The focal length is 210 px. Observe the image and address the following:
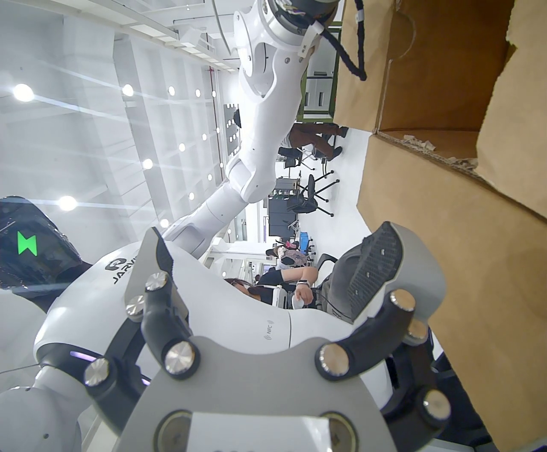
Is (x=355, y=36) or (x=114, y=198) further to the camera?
(x=114, y=198)

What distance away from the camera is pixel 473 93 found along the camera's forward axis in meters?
0.243

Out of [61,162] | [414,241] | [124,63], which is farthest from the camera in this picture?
[124,63]

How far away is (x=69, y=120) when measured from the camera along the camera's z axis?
10.744 ft

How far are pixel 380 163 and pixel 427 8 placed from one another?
18.9cm

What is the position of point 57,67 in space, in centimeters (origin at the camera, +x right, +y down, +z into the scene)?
(-342.0, -243.9, 294.2)

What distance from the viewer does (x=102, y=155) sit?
388.7cm

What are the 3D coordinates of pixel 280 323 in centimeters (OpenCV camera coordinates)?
(2.5, 20.8, 39.3)

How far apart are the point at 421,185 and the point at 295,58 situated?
0.195 meters

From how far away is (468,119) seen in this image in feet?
0.849

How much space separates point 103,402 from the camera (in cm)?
5.4

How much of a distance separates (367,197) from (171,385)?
0.978 feet

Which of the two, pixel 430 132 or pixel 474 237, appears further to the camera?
pixel 430 132

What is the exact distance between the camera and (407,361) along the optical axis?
6.9 cm

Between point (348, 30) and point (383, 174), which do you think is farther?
point (348, 30)

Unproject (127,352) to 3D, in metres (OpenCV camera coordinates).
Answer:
(-0.051, 0.049, 0.070)

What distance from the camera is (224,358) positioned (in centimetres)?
5.7

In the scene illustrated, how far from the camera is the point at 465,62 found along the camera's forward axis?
0.747ft

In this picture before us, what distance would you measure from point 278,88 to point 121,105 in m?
5.332

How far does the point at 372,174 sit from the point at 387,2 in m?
0.203

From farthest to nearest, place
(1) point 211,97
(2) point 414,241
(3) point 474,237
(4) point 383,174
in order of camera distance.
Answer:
(1) point 211,97 → (4) point 383,174 → (3) point 474,237 → (2) point 414,241

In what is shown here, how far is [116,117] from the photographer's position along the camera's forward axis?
4.007 m

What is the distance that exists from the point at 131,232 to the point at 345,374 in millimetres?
5652
